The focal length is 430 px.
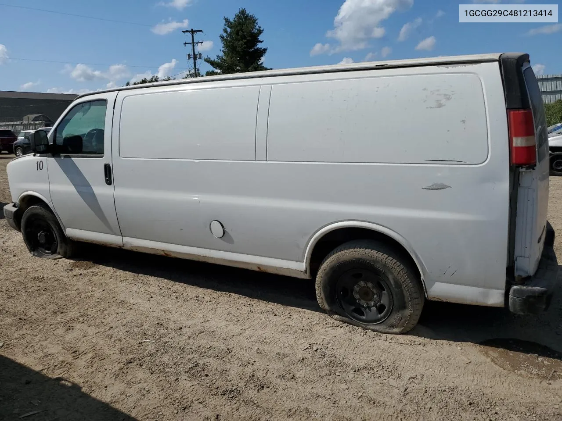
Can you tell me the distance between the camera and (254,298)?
437 centimetres

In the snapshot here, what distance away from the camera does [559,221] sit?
675 centimetres

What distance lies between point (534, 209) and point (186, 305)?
311cm

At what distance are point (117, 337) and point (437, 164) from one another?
290cm

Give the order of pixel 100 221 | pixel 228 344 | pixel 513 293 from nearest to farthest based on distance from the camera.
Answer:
pixel 513 293 < pixel 228 344 < pixel 100 221

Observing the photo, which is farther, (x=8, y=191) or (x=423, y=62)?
(x=8, y=191)

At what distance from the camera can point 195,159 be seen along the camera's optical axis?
13.3 ft

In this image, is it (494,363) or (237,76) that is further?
(237,76)

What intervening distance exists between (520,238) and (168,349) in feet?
8.92

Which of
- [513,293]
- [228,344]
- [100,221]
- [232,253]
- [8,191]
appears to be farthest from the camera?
[8,191]

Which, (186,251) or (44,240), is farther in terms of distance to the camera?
(44,240)

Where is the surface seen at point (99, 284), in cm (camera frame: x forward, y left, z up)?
(483, 203, -83)

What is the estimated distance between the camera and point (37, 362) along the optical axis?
329cm

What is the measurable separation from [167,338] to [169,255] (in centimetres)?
117

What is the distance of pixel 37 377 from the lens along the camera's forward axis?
310cm

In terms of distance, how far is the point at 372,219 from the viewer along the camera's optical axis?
333 centimetres

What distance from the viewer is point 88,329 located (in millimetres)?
3789

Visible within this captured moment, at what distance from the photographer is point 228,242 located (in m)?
4.07

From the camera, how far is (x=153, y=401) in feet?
9.15

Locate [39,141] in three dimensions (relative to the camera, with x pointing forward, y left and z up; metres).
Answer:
(5.08, 2.85, 0.81)

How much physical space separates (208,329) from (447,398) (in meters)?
1.96

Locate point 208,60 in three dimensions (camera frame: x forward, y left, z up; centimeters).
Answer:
(3681, 621, 1282)

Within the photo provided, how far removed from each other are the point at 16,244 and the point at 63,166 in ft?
7.48
